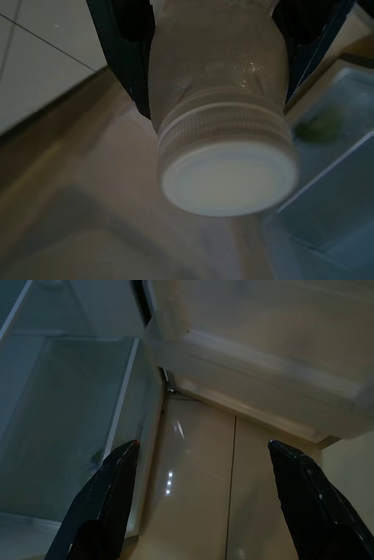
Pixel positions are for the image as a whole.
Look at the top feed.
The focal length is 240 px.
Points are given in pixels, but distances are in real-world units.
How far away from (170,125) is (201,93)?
0.49 inches

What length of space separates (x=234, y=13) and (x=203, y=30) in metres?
0.012

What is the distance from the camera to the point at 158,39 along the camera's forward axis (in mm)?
75

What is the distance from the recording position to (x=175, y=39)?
0.242 feet

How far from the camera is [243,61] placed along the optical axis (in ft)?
0.230

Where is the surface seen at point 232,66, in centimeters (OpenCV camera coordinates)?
(1.3, -2.1, 6.9)

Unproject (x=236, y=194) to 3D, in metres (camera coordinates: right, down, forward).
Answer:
(0.015, 0.018, 0.073)

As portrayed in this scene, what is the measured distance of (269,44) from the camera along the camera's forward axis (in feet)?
0.244

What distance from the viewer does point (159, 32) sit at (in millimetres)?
75

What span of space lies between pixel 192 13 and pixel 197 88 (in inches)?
1.03

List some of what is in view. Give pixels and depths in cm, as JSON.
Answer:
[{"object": "white-capped bottle", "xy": [225, 145], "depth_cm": 5.7}]

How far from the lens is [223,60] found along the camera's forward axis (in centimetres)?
7.0

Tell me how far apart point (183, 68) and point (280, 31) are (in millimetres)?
36

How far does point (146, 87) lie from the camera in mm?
81

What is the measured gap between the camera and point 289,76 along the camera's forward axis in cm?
7.9
